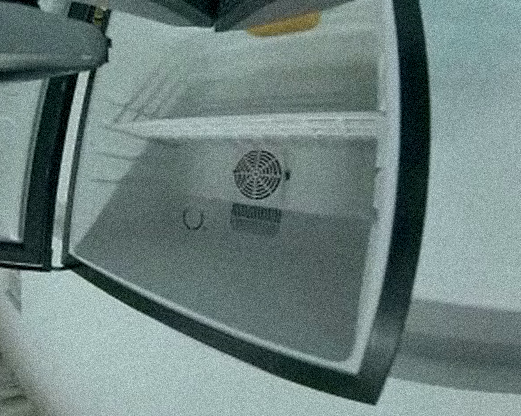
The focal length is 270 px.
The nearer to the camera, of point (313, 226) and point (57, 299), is point (313, 226).
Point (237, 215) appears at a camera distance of 453 millimetres.
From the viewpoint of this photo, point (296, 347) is 208 millimetres away.
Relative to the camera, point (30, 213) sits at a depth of 266 millimetres.
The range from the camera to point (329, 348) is 204 millimetres.
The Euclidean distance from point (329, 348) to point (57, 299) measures 1500 millimetres.
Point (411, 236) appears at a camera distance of 176 millimetres.
